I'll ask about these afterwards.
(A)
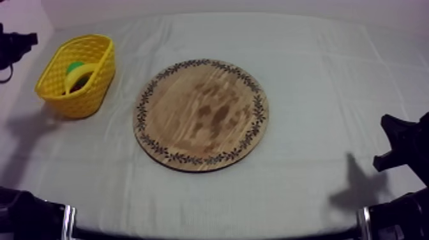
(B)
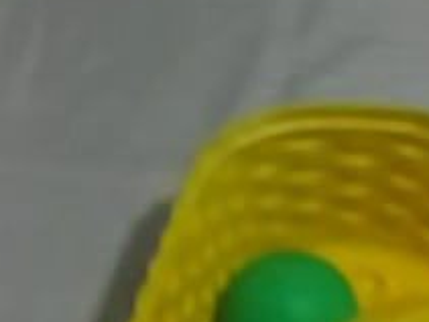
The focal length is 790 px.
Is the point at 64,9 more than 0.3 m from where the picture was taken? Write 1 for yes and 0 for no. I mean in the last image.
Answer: 1
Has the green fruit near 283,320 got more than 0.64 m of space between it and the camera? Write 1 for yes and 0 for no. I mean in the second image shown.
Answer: 0
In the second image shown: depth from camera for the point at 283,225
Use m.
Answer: 0.424 m
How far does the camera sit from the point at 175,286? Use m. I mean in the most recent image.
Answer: 0.360 m
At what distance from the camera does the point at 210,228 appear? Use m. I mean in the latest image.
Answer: 0.382 m
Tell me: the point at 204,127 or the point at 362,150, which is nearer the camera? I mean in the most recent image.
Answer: the point at 362,150
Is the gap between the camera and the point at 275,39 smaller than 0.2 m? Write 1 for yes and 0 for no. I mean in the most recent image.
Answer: 0
